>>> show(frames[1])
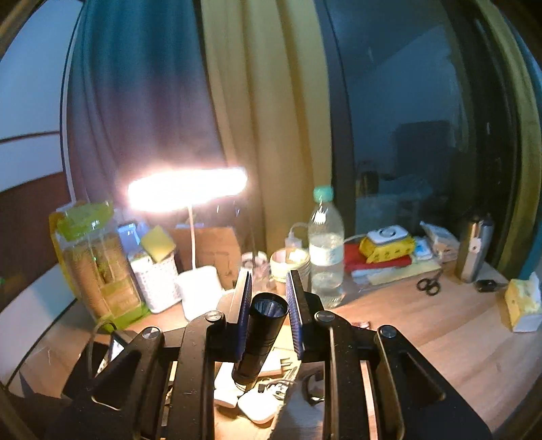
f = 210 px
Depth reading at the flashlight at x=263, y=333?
0.101 m
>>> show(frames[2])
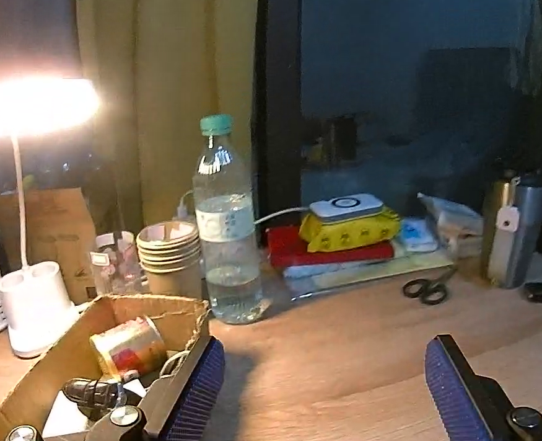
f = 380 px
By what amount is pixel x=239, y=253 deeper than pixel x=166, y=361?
0.067 m
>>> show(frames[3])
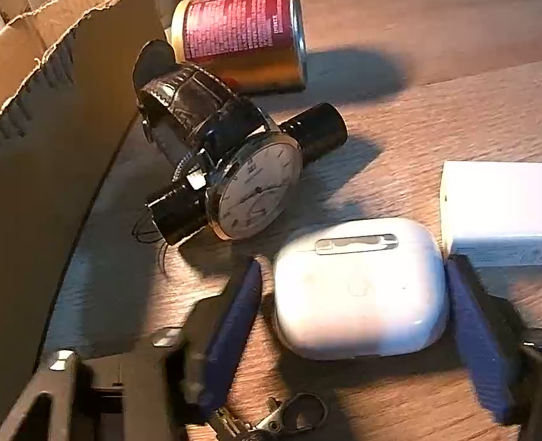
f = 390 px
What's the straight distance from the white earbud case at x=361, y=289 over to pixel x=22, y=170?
0.126 m
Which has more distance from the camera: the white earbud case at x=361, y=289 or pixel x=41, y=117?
Pixel x=41, y=117
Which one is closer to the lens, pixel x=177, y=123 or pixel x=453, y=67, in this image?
Pixel x=177, y=123
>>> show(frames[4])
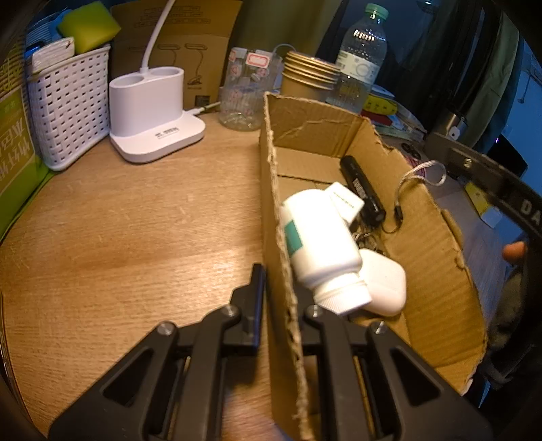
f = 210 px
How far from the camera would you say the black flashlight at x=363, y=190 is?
0.184 m
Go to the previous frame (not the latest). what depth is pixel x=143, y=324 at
0.138 m
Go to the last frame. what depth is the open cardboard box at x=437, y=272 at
0.109 m
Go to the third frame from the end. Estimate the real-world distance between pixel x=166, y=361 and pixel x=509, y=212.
0.425 m
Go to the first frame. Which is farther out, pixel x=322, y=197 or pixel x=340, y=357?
Pixel x=322, y=197
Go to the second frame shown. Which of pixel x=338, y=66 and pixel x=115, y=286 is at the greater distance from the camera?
Pixel x=338, y=66
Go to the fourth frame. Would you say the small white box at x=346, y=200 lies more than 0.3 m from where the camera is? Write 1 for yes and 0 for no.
0
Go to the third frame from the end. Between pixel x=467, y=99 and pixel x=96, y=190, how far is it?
0.772 m
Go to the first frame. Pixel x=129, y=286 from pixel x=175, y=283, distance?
0.110 m
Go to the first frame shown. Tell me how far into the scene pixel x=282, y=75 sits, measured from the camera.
0.402 m
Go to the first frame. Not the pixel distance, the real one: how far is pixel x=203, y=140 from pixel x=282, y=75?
0.244 m
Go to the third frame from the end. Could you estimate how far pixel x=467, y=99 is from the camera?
0.760 m
